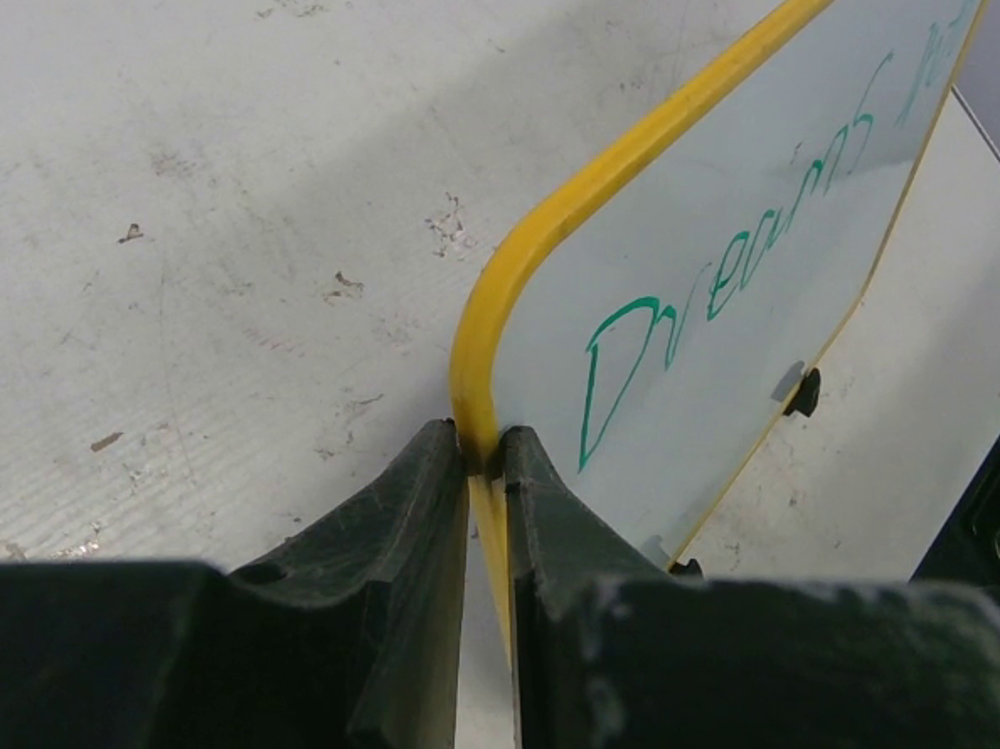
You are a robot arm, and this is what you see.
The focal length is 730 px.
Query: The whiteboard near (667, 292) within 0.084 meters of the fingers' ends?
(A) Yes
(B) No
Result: A
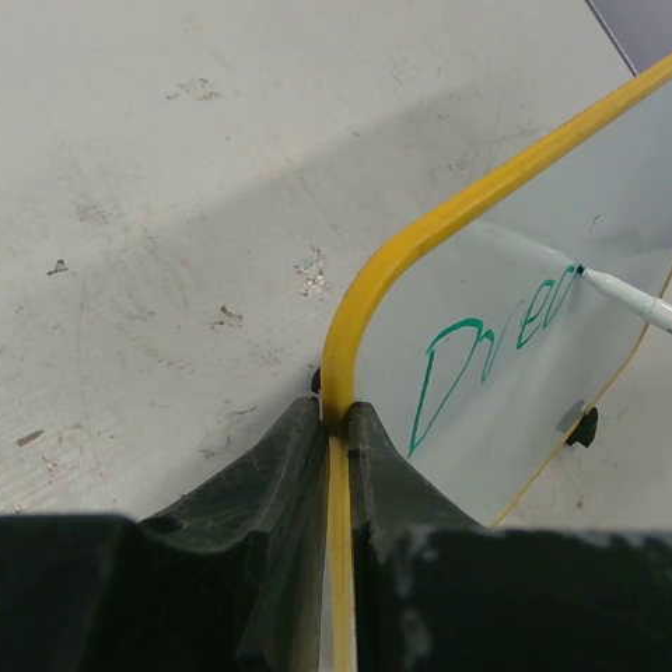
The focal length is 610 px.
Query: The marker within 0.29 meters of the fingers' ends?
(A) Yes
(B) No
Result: A
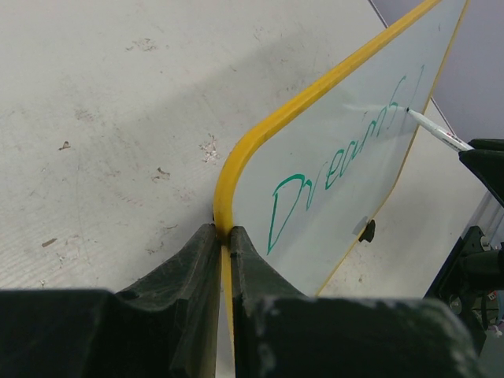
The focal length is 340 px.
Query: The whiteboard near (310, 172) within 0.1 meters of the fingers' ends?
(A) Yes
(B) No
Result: A
